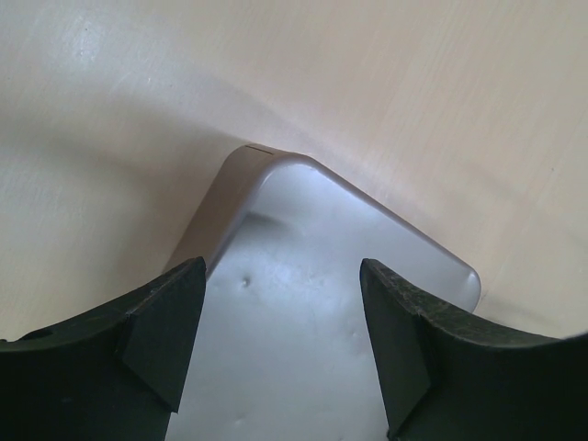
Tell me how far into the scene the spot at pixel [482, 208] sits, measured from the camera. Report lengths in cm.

31.9 centimetres

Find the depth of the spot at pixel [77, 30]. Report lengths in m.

0.171 metres

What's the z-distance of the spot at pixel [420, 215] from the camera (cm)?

29.1 centimetres

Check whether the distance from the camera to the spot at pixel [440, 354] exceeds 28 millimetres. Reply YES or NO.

YES

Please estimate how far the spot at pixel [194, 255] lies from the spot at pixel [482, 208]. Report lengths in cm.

25.9 centimetres

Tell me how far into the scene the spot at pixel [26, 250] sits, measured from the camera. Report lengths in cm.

18.7 centimetres

